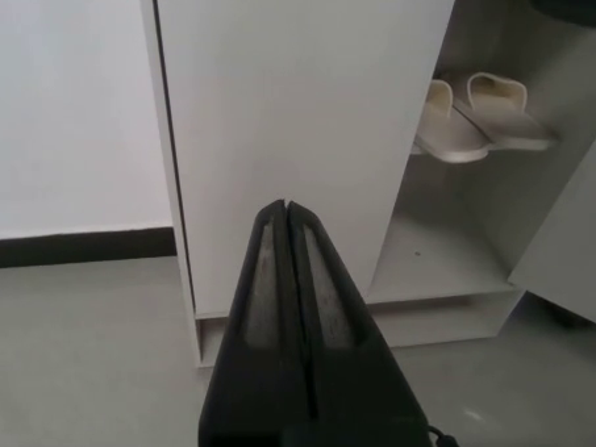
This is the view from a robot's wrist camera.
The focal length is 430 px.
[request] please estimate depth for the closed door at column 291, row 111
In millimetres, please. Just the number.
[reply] 367
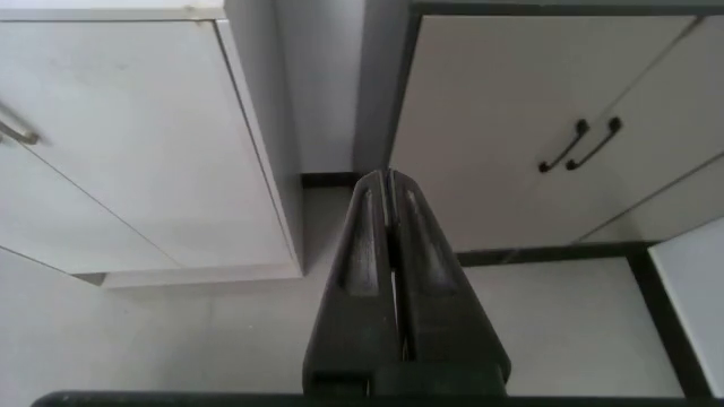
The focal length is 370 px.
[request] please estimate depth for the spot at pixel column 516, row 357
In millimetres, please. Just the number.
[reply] 1098
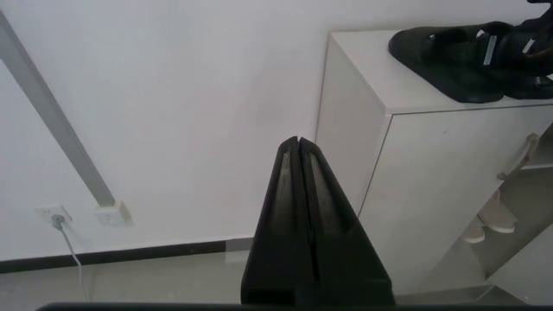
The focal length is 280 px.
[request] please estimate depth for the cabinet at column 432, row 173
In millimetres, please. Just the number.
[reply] 391
